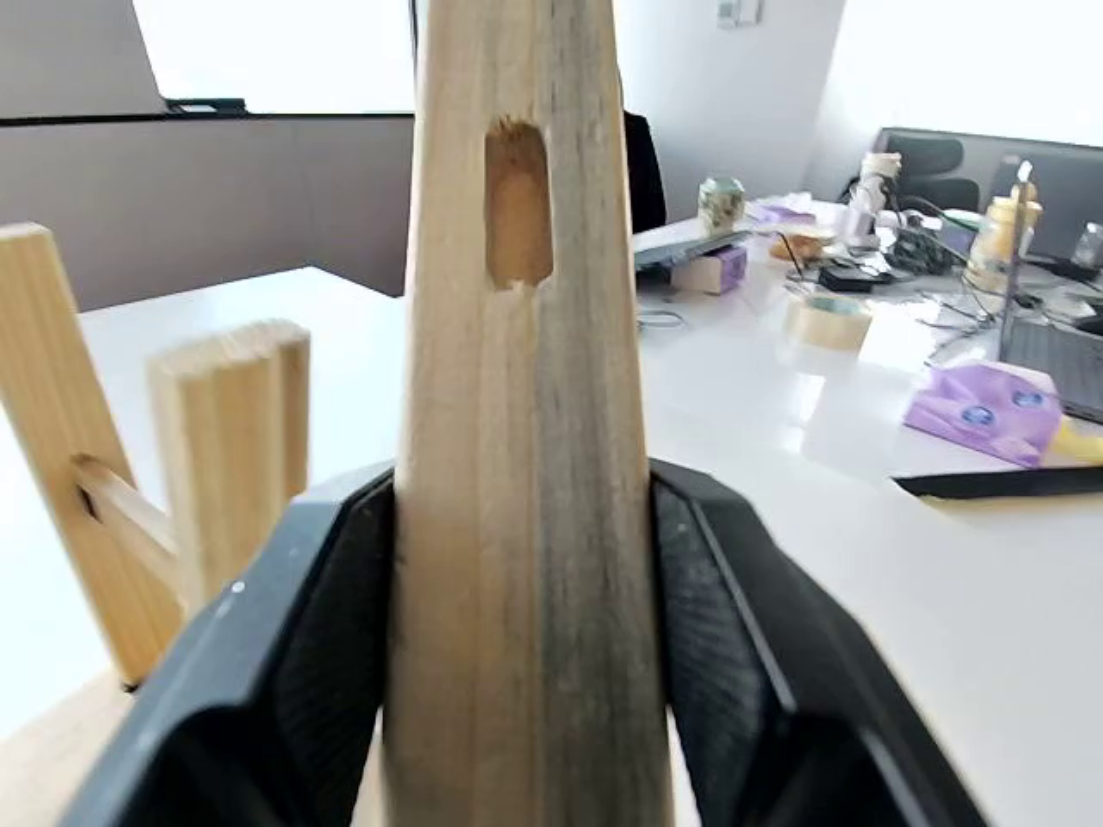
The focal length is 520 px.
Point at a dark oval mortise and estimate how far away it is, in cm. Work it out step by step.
Location: (519, 204)
Edges: (485, 204), (548, 204)
Size in the image = 548 - 485 = 63 px
Physical size ≈ 1.1 cm
Depth = focal length * physical size / size in the image = 520 * 1.1 / 63 = 9.1 cm
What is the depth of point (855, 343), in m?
0.688
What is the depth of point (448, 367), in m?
0.086
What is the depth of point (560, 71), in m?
0.096
